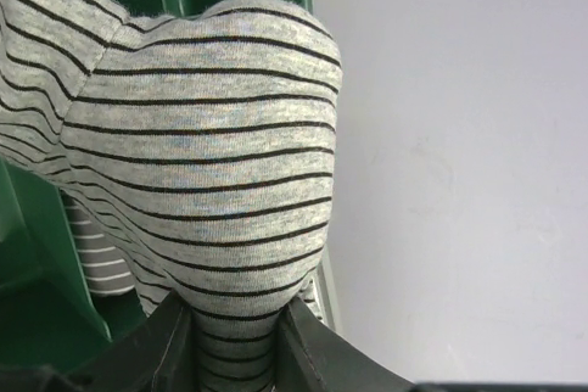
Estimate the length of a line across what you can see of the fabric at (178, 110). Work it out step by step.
Actual span ≈ 6.9 cm
Edges: (75, 202), (296, 6)
Span in pixels = √((296 - 75)² + (202 - 6)²) = 295 px
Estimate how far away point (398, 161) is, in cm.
33.3
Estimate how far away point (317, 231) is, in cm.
11.0
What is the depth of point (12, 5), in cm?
9.9
